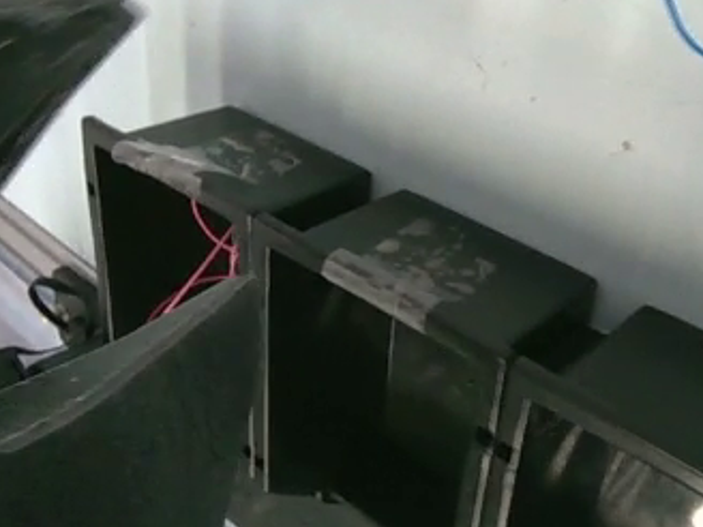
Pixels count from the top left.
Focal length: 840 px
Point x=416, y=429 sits forty-two centimetres from the camera.
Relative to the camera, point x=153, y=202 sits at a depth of forty-three centimetres.
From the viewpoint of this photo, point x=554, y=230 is thirty-two centimetres away.
